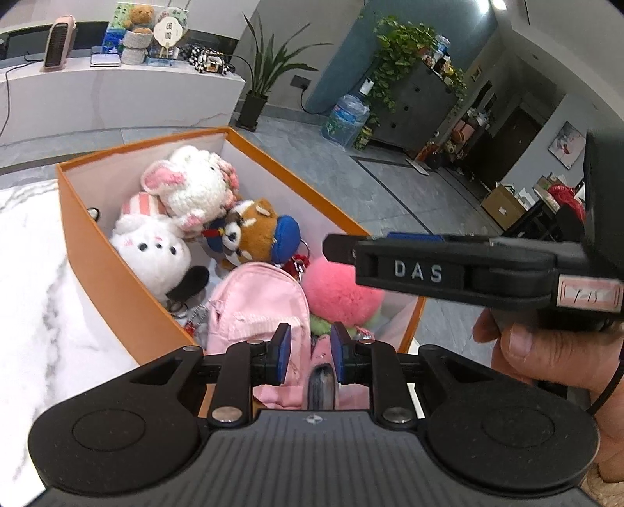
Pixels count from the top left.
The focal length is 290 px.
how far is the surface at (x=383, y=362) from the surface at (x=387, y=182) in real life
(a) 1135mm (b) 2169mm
(b) 2169mm
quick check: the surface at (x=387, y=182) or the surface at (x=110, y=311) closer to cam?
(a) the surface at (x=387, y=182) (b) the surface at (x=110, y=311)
(b) the surface at (x=110, y=311)
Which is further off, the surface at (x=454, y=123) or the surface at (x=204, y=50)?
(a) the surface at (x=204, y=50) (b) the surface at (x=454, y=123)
(b) the surface at (x=454, y=123)
